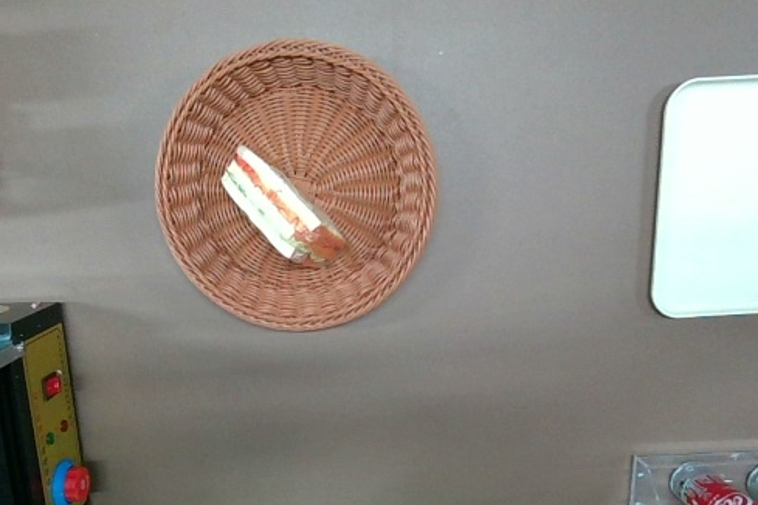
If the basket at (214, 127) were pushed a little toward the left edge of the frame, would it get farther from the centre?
Yes.
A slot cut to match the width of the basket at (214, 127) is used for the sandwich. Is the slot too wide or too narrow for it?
Too wide.
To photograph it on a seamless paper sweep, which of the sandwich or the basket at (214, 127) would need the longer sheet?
The basket.
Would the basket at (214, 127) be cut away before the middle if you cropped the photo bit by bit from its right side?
No.
